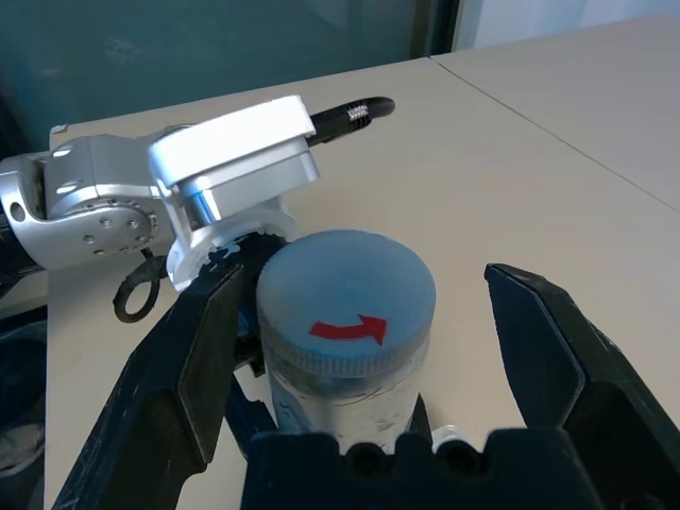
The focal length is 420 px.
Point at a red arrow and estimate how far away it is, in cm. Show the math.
Position in the image: (372, 326)
Endpoints: (314, 323), (385, 331)
Span in the image = √((385 - 314)² + (331 - 323)²) = 71 px
True span ≈ 2.0 cm
Distance from the camera = focal length · true span / span in the image = 420 · 2.0 / 71 = 11.8 cm
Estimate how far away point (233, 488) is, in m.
0.256
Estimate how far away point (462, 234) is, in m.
0.431
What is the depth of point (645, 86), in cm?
70.5
